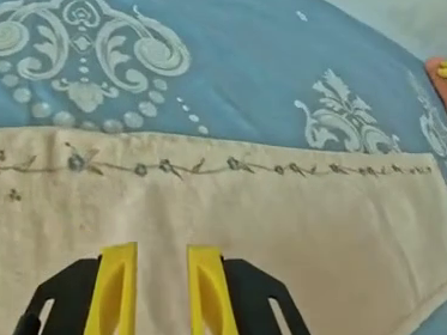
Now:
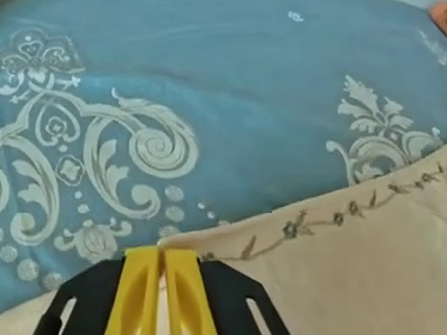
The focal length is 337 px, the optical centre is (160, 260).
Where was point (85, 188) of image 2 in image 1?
[90, 58]
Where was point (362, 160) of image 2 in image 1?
[321, 124]
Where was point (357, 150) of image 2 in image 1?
[320, 116]
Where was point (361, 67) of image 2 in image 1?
[344, 69]
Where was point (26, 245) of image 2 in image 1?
[27, 78]
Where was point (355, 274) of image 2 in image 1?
[295, 196]
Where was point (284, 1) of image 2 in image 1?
[297, 3]
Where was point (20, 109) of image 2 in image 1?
out of view
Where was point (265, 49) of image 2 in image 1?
[267, 26]
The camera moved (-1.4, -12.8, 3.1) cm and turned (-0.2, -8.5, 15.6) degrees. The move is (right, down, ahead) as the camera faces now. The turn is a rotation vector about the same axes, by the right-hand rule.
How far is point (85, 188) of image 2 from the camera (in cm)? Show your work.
Same point in image 1: (90, 58)
Lens distortion: too large to triangulate
Depth by eye ~ 29.5 cm
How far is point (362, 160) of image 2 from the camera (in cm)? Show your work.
Same point in image 1: (321, 124)
Lens distortion: too large to triangulate
Depth by eye ~ 33.9 cm
